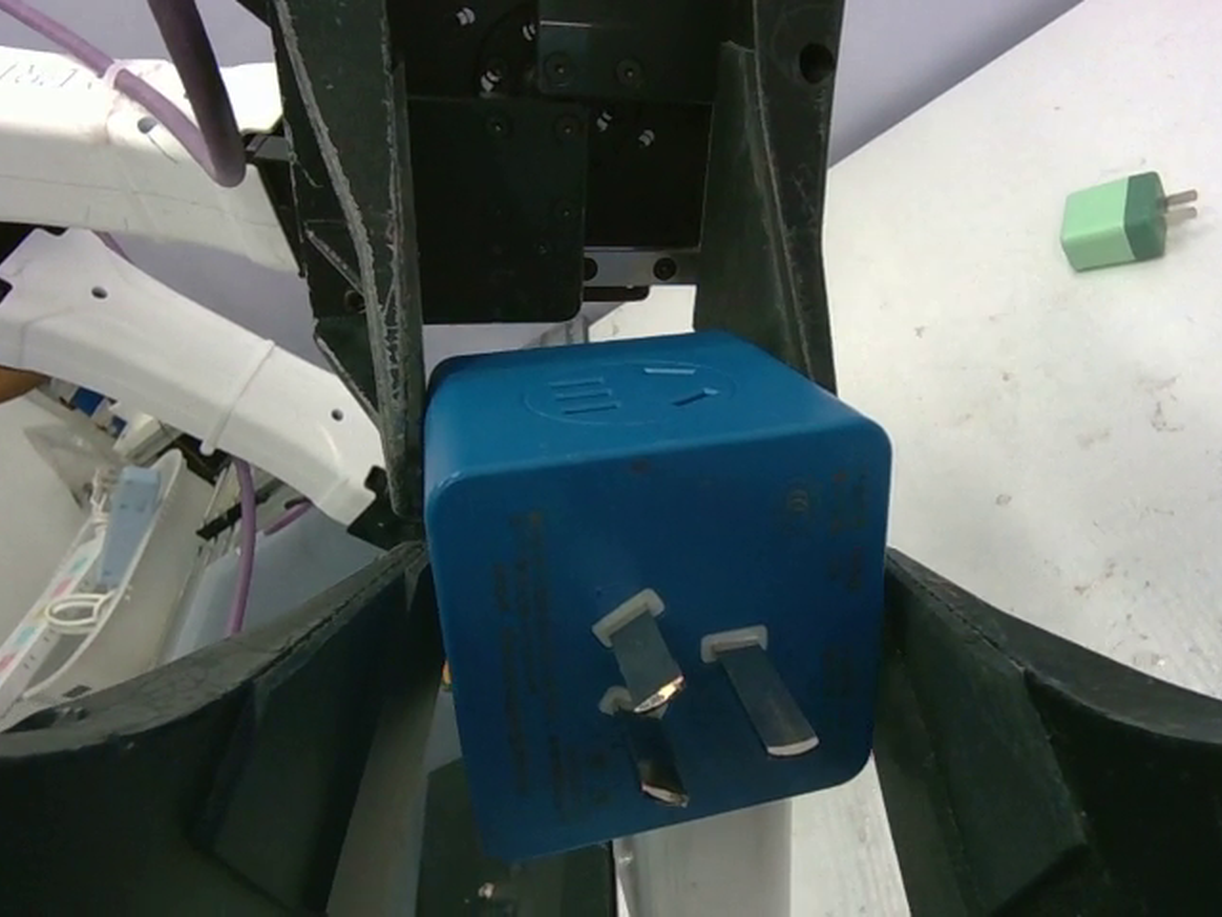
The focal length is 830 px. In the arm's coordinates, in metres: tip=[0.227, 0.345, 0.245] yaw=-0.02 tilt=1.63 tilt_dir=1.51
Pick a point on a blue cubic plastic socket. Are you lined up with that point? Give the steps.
Blue cubic plastic socket: at (650, 463)
Spot straight below the gripper: (1034, 899)
Offset right in the image: about 0.028 m (as if seen from straight overhead; perspective puts the point's pixel left of the landing spot)
Offset up in the image: about -0.023 m (as if seen from straight overhead; perspective puts the point's pixel above the landing spot)
Image right, in the arm's axes = (cos(yaw), sin(yaw)) = (cos(-0.02), sin(-0.02)) = (1.000, -0.020)
Image up, in the arm's axes = (-sin(yaw), cos(yaw)) = (0.020, 1.000)
Move = offset right * image right + offset up * image up = 0.028 * (1.000, -0.020) + (-0.023) * (0.020, 1.000) = (0.028, -0.024) m
New position = tip + move = (0.227, 0.345) + (0.028, -0.024) = (0.255, 0.321) m
Length of the move = sqrt(0.028^2 + (-0.024)^2) = 0.037 m
Lined up (within 0.02 m)? 0.037 >= 0.02, so no
